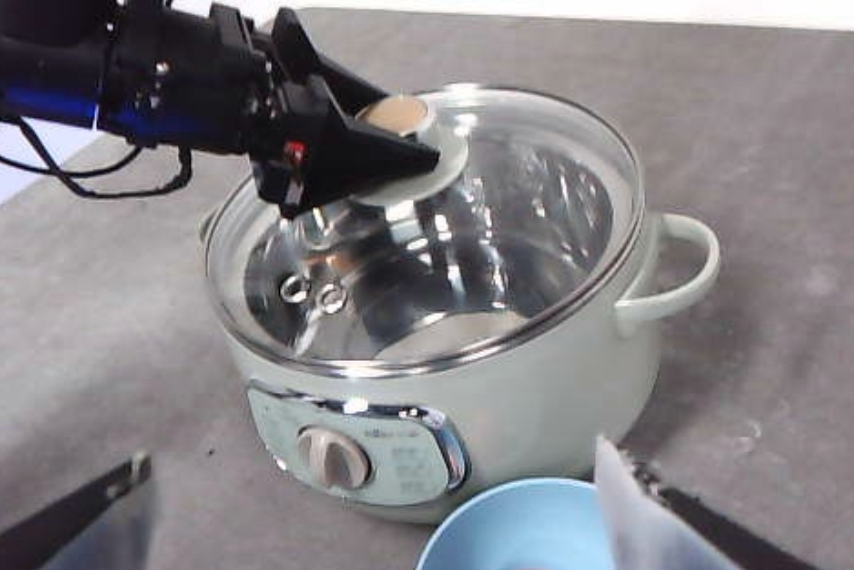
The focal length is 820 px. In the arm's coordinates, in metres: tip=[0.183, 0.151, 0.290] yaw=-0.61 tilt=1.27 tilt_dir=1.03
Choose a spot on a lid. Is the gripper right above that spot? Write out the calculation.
Lid: at (516, 232)
Spot straight below the gripper: below the picture
Gap right in the picture ≈ 0.046 m
Gap up in the picture ≈ 0.349 m
Picture right, in the arm's axes = (cos(yaw), sin(yaw)) = (cos(-0.61), sin(-0.61)) = (0.820, -0.573)
Picture up, in the arm's axes = (-sin(yaw), cos(yaw)) = (0.573, 0.820)
Move = gap right × picture right + gap up × picture up = 0.046 × (0.820, -0.573) + 0.349 × (0.573, 0.820) = (0.238, 0.260) m
Target = tip + move = (0.183, 0.151) + (0.238, 0.260) = (0.421, 0.411) m
Distance to move = √(0.238² + 0.260²) = 0.352 m
Lined up (within 0.02 m)? 0.352 ≥ 0.02, so no
